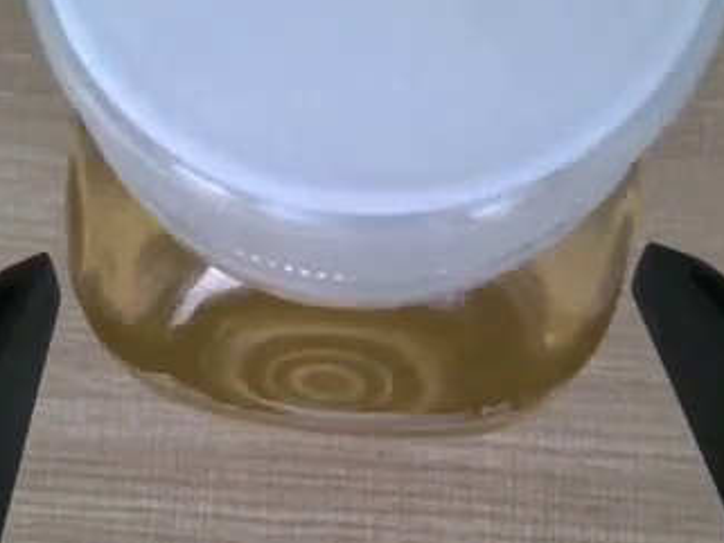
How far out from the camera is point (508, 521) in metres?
0.215

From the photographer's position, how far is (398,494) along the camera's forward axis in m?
0.214

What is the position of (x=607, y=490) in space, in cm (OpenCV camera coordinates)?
(7.1, 6.4, 21.9)

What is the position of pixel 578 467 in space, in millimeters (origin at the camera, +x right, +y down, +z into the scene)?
(63, 58, 219)

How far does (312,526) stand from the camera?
21.1 cm

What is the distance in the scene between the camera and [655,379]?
0.740ft

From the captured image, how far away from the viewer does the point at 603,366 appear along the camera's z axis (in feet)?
0.738

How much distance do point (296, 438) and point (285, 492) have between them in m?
0.016

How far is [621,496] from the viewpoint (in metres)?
0.218

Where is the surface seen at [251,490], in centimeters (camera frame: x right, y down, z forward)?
(-3.3, 6.4, 21.1)

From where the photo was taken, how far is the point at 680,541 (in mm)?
217

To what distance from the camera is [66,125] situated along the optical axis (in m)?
0.230

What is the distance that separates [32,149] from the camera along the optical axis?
0.227 metres

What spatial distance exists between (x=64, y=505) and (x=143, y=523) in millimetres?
24
